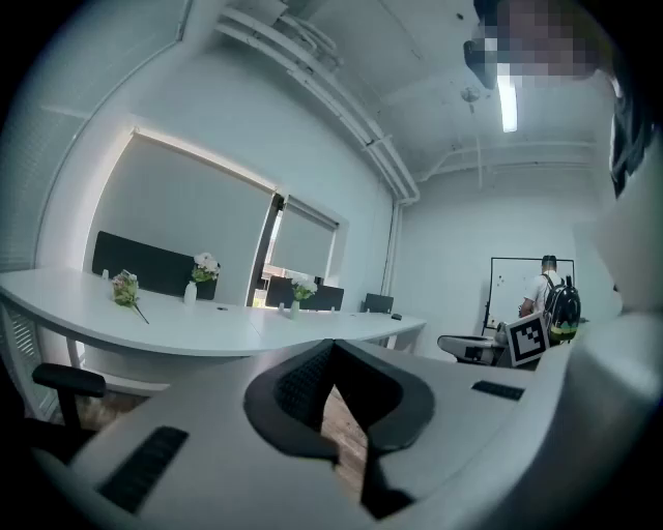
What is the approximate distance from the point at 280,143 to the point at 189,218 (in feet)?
3.09

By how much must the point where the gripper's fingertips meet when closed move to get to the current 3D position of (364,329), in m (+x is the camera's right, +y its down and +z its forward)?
(0.227, 0.420, 0.954)

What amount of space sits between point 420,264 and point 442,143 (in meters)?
2.06

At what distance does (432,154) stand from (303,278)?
9.933 ft

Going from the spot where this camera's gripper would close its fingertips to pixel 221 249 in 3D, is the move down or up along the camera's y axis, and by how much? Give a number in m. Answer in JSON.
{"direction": "up", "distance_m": 0.155}

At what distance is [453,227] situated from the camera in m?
2.08

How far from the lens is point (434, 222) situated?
2.29 metres

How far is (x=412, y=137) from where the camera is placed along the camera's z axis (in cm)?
192.1

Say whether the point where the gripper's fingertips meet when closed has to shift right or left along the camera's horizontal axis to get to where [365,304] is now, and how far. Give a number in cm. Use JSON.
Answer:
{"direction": "right", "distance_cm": 40.6}

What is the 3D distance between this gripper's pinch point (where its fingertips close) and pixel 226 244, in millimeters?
1205

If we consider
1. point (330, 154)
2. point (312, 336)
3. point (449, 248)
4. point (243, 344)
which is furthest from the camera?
point (449, 248)

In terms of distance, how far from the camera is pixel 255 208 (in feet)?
3.76

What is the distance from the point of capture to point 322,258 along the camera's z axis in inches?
68.21

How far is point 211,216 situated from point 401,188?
2.53 m

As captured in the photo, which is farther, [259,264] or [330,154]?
[330,154]

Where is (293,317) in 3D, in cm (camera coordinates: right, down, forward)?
(-24.1, 34.1, 95.7)

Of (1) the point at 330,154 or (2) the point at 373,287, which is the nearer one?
(1) the point at 330,154

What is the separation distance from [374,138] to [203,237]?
7.273ft

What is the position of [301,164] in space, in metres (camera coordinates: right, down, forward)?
(-0.268, -0.914, 1.272)

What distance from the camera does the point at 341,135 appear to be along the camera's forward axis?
161.7cm

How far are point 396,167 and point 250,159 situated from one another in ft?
7.24

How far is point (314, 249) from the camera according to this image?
1649 mm

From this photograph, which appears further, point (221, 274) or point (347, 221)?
point (347, 221)

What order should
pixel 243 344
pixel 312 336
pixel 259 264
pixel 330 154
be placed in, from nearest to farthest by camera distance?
pixel 243 344 → pixel 312 336 → pixel 259 264 → pixel 330 154

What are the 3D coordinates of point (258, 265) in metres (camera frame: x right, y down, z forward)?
(-0.633, 0.012, 1.285)

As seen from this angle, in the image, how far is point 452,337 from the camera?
0.22 meters

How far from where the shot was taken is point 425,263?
2.28 m
